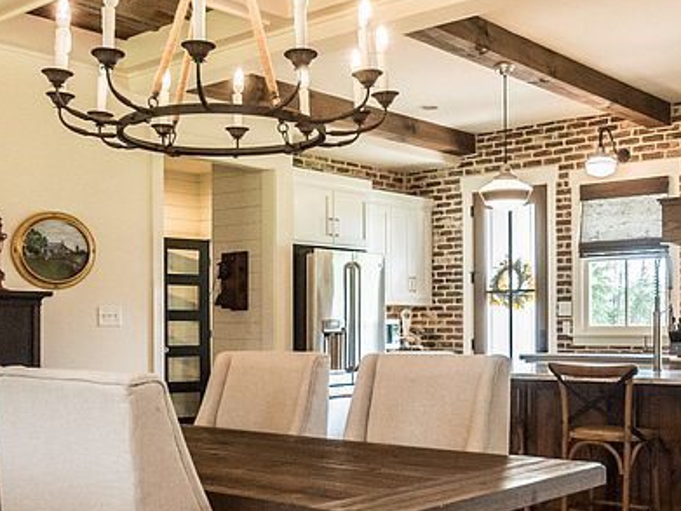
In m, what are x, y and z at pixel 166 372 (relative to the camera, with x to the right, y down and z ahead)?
(-1.17, 0.79, 6.49)

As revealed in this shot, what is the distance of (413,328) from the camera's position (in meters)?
8.67

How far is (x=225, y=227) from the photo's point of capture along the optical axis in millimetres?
7351

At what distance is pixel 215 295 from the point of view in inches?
290

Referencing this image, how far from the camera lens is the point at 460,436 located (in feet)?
9.72

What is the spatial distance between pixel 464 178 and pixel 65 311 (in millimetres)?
4124

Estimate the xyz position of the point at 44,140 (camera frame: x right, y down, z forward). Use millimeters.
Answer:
(-1641, -632, 5435)

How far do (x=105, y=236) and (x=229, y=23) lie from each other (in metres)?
1.44

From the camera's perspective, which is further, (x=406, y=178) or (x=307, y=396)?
(x=406, y=178)

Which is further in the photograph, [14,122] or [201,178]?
[201,178]

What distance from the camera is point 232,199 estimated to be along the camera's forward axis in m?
7.28

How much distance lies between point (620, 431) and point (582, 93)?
2.48m

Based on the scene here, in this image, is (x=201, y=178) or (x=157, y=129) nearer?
(x=157, y=129)

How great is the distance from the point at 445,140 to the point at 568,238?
126 centimetres

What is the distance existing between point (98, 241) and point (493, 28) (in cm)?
253

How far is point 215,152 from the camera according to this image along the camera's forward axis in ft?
8.89

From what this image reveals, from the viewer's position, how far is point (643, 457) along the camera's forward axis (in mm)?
4695

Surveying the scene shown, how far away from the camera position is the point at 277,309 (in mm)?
7011

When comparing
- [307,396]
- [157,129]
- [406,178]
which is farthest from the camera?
[406,178]

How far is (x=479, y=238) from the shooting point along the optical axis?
838 cm

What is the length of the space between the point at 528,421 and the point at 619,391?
602 mm

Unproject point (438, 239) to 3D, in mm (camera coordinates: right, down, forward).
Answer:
(869, -133, 8631)

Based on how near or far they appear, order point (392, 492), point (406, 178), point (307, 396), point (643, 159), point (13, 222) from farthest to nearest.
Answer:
1. point (406, 178)
2. point (643, 159)
3. point (13, 222)
4. point (307, 396)
5. point (392, 492)
